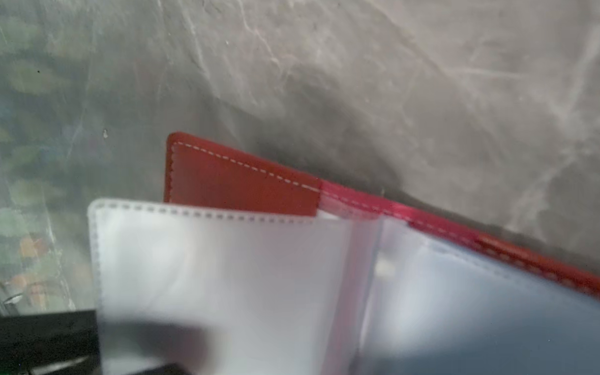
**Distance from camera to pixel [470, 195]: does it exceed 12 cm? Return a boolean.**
False

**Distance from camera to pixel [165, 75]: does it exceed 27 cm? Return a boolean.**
False

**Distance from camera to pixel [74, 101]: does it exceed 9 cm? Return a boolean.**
True

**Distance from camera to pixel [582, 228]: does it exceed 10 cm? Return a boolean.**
False

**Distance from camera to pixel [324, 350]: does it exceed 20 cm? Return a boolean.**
False

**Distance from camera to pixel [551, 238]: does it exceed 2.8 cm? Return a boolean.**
True

